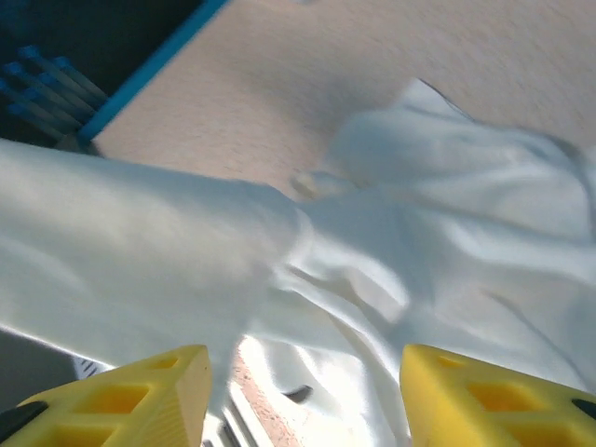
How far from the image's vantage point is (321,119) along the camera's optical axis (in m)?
0.433

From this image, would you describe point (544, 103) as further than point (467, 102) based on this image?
No

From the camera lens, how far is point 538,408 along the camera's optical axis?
0.062m

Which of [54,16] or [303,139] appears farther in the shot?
[54,16]

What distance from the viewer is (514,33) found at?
0.371 meters

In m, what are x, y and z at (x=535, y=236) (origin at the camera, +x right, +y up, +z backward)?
(0.163, -0.006, -0.250)

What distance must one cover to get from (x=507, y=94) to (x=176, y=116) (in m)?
0.444

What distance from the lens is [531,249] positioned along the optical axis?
25.0cm

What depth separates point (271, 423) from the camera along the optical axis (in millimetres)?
319

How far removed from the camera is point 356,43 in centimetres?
46.0

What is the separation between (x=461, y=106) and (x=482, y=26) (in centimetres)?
10.7

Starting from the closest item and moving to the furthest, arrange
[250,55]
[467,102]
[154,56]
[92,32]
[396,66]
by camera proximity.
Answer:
[467,102] → [396,66] → [250,55] → [92,32] → [154,56]

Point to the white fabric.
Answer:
(391, 252)

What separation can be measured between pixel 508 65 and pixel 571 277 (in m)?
0.232

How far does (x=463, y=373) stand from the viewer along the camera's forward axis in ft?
0.240

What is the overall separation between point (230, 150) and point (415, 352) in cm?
43.1

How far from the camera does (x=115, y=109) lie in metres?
0.664

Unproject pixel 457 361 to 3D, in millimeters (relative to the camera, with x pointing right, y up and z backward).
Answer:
(34, -29, -79)
